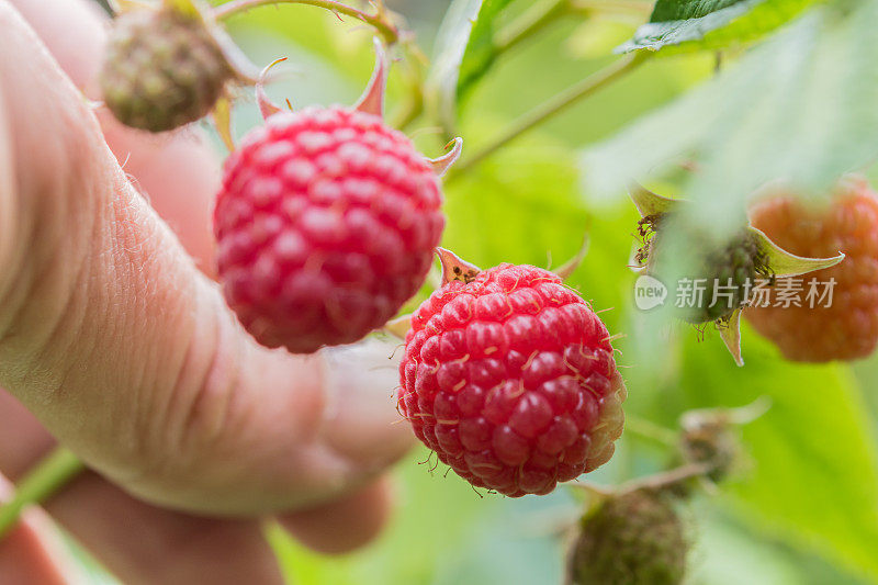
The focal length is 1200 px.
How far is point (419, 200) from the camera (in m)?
0.100
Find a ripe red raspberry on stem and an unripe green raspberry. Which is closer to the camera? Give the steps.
Ripe red raspberry on stem: at (326, 222), depth ~ 9.5 cm
Unripe green raspberry: at (161, 69), depth ~ 11.9 cm
Comparison: 9.5 < 11.9
Answer: ripe red raspberry on stem
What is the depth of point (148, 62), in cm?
12.0
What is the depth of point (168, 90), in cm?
12.0
